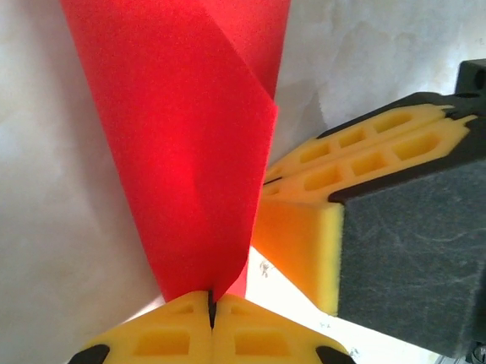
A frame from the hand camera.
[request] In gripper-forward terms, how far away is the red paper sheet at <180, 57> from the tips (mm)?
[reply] 11 mm in the pointing direction.
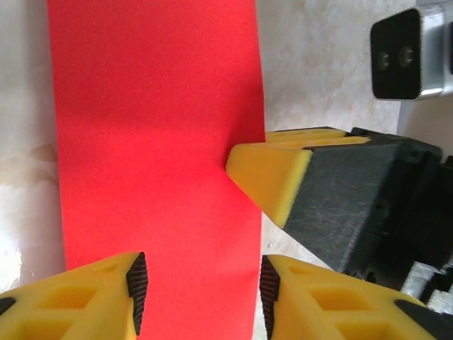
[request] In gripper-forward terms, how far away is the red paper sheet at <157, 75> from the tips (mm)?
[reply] 71 mm in the pointing direction.
